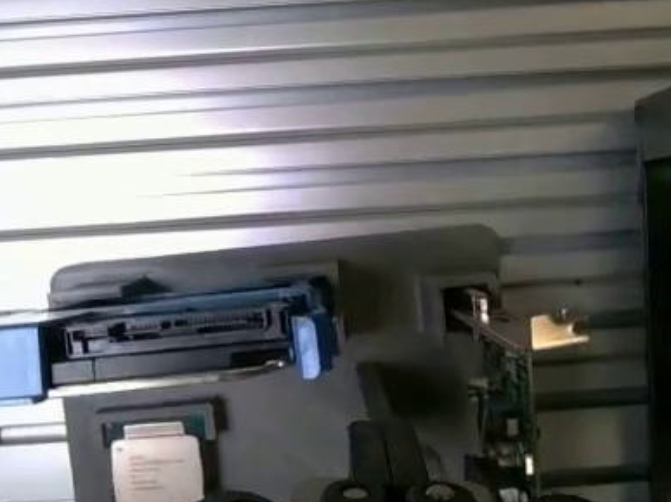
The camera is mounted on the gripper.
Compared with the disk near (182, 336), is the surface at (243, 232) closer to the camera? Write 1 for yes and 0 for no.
0
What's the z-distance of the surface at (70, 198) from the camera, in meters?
0.334 m
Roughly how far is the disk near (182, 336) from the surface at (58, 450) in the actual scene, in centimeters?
19.9 cm
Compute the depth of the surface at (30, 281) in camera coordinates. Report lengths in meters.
0.335 m
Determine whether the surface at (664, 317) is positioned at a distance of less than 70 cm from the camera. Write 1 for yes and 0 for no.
1
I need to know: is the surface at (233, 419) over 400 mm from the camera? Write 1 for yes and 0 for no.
0
